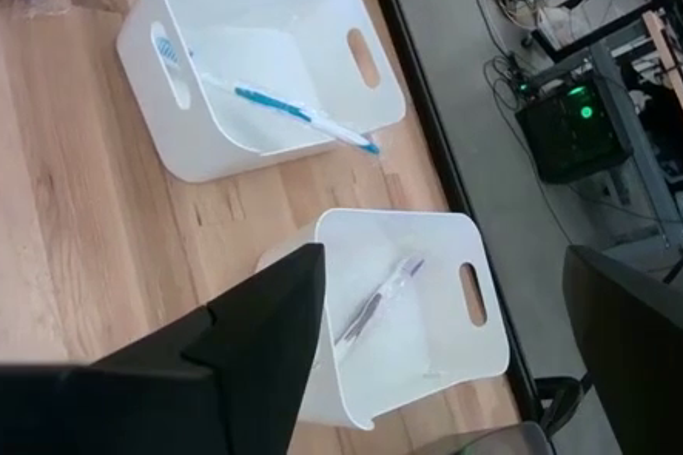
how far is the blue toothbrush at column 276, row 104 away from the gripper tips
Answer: roughly 305 millimetres
